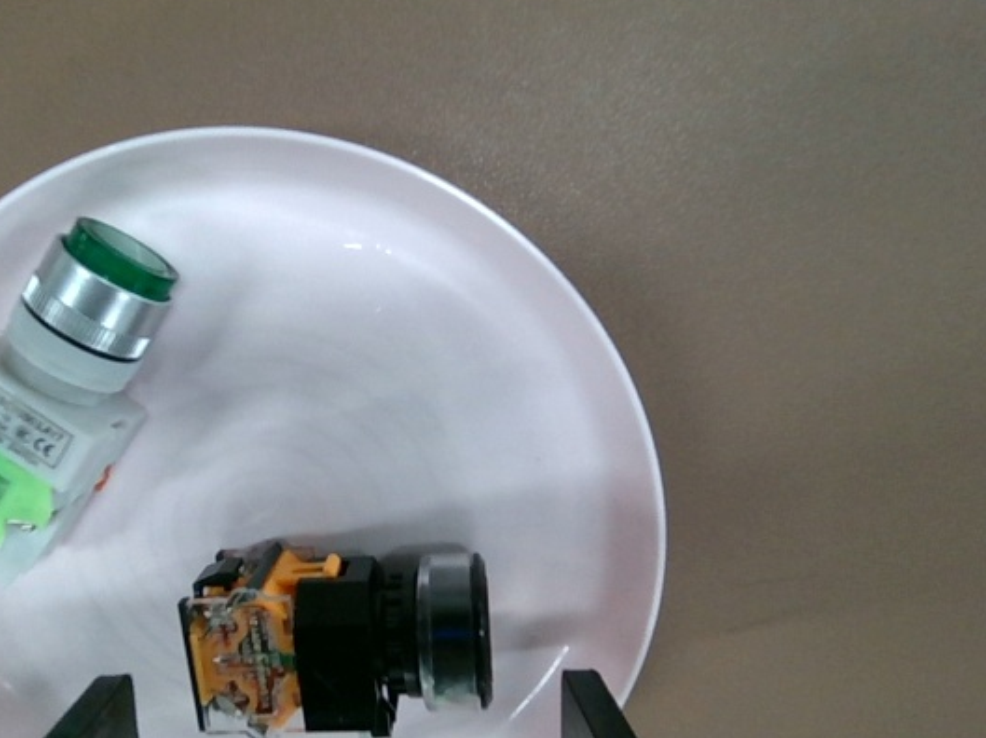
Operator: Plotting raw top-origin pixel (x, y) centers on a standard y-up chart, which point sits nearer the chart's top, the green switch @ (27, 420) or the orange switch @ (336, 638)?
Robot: The orange switch.
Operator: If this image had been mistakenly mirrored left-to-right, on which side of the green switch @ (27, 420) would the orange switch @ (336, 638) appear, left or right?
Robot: Left.
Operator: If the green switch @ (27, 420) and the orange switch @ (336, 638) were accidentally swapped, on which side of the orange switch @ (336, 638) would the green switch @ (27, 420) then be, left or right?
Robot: Right.
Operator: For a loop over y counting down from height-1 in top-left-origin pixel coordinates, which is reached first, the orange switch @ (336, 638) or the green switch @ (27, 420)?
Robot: The orange switch.
